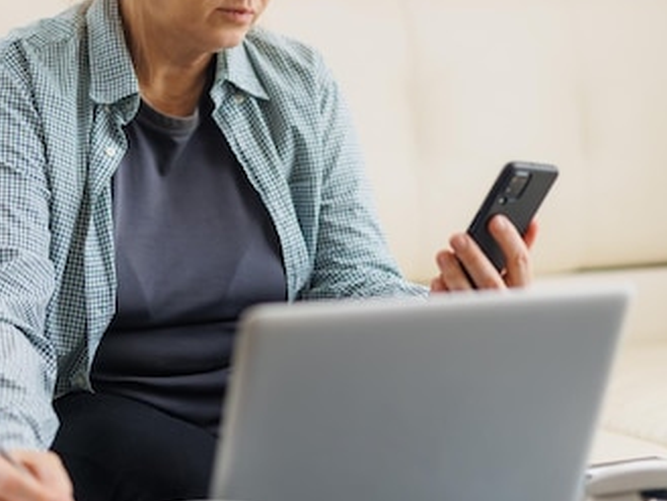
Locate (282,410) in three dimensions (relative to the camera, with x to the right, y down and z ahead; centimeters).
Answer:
(-3, 9, 99)

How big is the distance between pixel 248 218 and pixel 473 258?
288 millimetres

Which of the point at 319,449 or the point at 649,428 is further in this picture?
the point at 649,428

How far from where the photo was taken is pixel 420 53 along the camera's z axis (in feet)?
8.60

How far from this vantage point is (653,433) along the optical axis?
218 cm

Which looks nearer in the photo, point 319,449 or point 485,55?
point 319,449

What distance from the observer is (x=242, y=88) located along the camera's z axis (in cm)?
181

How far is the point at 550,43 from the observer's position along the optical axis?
2754 millimetres

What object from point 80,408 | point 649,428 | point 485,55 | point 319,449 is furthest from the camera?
point 485,55

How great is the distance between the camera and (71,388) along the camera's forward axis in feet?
5.60

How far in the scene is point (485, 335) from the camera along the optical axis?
1.03 m

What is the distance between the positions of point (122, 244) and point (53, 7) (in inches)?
29.7

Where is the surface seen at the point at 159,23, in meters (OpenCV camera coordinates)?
(-0.18, -0.24, 1.76)

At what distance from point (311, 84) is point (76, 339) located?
429 mm

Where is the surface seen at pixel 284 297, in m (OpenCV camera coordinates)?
(-0.05, 0.05, 1.81)

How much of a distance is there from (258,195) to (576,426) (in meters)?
0.73

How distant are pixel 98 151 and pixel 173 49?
0.51 feet

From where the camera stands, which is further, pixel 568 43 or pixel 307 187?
pixel 568 43

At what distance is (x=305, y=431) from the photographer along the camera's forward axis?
1009 mm

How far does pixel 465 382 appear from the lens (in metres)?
1.04

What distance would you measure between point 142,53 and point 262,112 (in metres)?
0.15

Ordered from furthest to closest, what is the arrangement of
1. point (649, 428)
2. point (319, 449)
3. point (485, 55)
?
1. point (485, 55)
2. point (649, 428)
3. point (319, 449)

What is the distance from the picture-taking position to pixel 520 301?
3.38 feet
